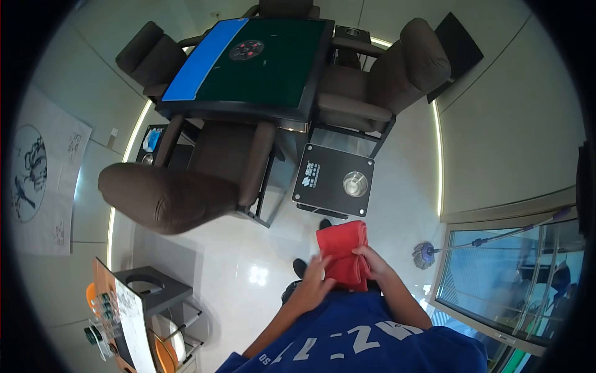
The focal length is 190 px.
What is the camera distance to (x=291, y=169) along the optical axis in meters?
1.516

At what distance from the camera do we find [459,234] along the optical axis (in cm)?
143.8

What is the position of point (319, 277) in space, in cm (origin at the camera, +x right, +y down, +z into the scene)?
(4.3, 20.9, 42.2)

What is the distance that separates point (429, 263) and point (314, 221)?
46.38 inches

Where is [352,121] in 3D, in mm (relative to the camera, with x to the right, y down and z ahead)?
(323, -428, 1114)

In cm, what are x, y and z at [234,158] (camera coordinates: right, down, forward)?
(-42.6, -20.4, 115.3)

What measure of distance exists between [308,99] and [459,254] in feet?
6.945

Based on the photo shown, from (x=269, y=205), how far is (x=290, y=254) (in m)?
0.417

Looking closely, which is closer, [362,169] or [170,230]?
[170,230]

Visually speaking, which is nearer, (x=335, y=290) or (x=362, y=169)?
(x=335, y=290)

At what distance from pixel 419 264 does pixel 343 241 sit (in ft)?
4.786

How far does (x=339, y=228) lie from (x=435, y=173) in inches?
65.51

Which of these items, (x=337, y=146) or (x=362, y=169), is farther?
(x=337, y=146)

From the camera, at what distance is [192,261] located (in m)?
1.427

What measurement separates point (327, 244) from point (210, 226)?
1175 millimetres

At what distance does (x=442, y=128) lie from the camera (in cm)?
160.9

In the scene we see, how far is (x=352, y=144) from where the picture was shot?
1600 millimetres

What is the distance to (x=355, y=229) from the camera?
1.503ft

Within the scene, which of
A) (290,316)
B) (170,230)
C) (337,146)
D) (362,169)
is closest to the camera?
(290,316)

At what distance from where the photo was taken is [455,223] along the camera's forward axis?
1.464 m

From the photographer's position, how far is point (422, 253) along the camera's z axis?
1.394 m

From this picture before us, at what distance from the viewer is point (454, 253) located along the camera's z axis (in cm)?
140.0

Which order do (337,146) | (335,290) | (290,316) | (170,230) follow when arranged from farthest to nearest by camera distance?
1. (337,146)
2. (335,290)
3. (170,230)
4. (290,316)
